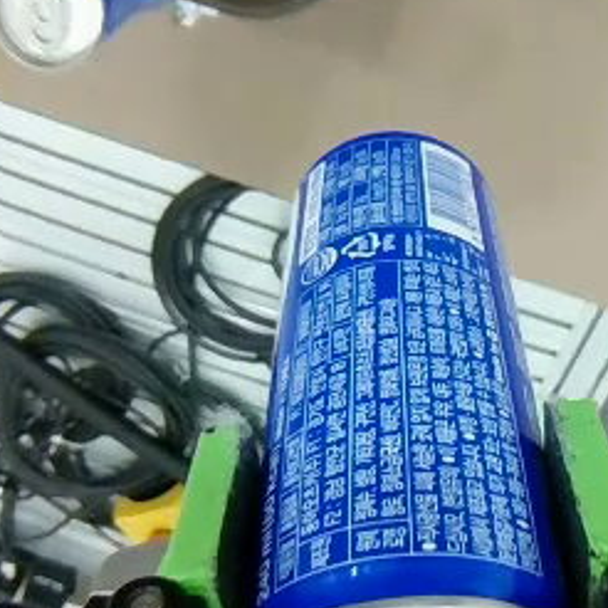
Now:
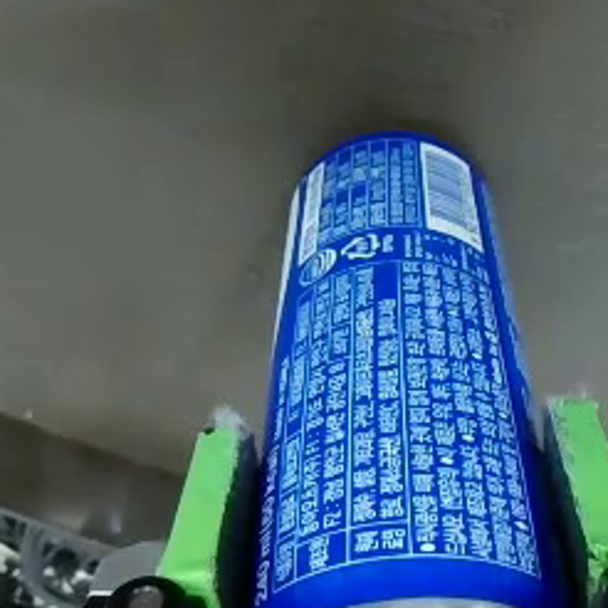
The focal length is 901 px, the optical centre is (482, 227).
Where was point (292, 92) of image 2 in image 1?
out of view
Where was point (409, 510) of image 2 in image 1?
moved
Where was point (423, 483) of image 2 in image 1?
moved
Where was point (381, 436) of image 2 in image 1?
moved
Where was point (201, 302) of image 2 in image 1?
out of view
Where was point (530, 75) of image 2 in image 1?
out of view
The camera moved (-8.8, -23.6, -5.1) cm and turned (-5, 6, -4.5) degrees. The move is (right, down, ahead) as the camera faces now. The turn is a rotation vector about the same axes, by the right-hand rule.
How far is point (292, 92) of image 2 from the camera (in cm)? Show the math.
Match in image 1: out of view, so can't triangulate
Estimated depth ~ 21.0 cm
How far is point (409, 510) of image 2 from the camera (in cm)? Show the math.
Match in image 1: it moved, so can't triangulate
Estimated depth ~ 11.3 cm
